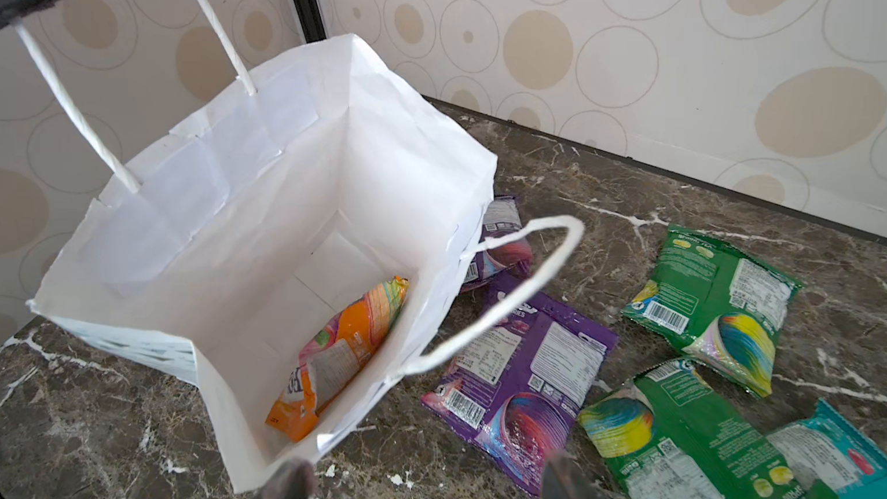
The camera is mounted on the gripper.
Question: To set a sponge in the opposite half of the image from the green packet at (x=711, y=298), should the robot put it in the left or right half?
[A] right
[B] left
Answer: B

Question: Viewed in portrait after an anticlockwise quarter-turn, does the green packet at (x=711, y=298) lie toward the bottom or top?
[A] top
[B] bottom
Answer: A

